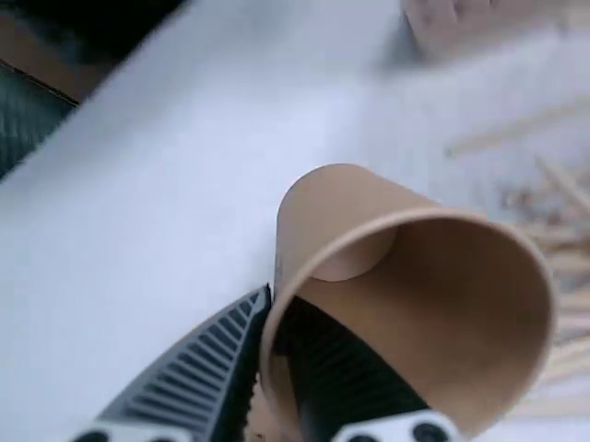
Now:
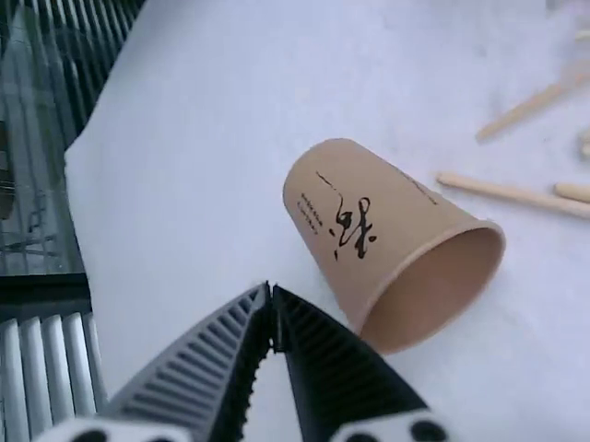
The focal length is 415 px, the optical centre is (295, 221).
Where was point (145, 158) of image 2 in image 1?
[12, 291]
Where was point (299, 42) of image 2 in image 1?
[209, 225]
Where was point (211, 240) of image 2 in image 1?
[74, 408]
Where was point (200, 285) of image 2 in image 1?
out of view
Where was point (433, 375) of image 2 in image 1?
out of view
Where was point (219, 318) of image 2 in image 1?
on the gripper
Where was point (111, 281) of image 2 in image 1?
out of view
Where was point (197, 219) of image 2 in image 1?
[62, 378]
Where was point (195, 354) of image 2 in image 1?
on the gripper
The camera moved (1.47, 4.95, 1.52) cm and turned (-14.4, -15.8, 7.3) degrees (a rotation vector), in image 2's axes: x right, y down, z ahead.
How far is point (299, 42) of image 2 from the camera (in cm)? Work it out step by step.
Match in image 1: (209, 225)
Lens distortion: small
Corrected for the turn = (209, 225) rotated by (14.4, 15.8, -7.3) degrees = (319, 123)
Parallax in y = 123 - 42 = 81 px
Pixels from centre = 123 - 221 = -98 px
Depth = (focal length * move down - pixels from centre * move ahead) / parallax = (415 * 4.95 - (-98) * 1.52) / 81 = (2054.25 - (-148.96)) / 81 = 2203.21 / 81 = 27.2 cm
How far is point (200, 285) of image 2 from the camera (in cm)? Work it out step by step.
Match in image 1: out of view, so can't triangulate
Depth by eye ≈ 35.6 cm
